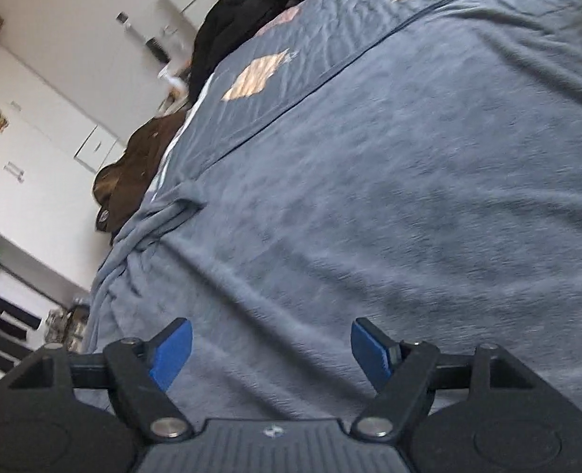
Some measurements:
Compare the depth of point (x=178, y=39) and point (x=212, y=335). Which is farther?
point (x=178, y=39)
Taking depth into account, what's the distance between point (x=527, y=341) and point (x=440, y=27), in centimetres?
approximately 51.1 centimeters
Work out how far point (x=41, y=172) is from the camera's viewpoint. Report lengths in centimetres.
approximately 174.8 centimeters
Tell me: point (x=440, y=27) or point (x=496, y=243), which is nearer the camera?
point (x=496, y=243)
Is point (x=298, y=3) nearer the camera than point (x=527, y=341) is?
nope
